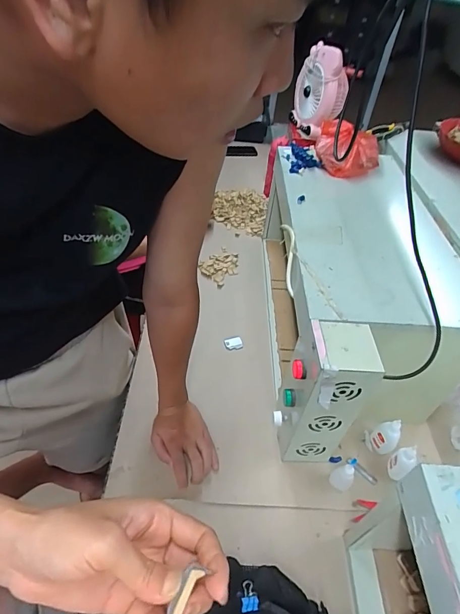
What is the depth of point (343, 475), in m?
0.60
